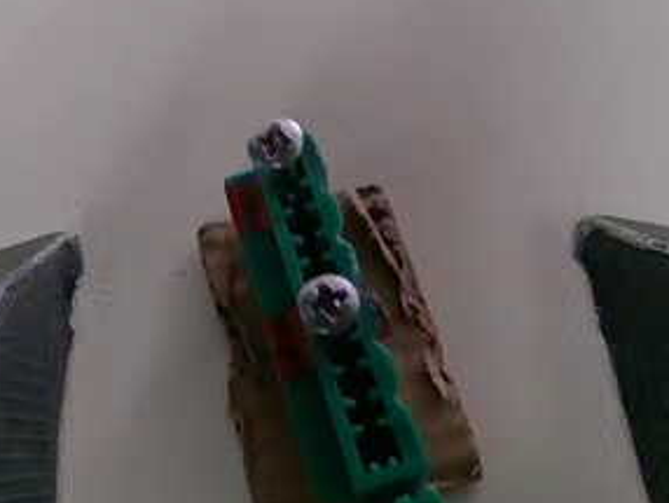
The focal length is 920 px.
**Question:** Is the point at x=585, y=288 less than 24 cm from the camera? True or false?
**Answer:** true

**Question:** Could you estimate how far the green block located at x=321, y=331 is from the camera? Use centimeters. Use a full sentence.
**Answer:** Looking through the camera, the green block located at x=321, y=331 is about 9.4 cm away.

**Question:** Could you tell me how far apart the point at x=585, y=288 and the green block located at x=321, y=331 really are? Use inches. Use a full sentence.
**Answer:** Measured in 3D, the distance from the point at x=585, y=288 to the green block located at x=321, y=331 is 1.4 in.

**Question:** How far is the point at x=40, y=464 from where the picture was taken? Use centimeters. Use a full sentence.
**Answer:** The z-distance from the camera to the point at x=40, y=464 is 8.7 cm.

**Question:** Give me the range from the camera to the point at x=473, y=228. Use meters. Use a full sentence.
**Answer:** The point at x=473, y=228 has a depth from the camera of 0.116 m.

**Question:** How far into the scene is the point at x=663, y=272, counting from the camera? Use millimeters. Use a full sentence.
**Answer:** Measured from the camera, the point at x=663, y=272 is 90 mm away.

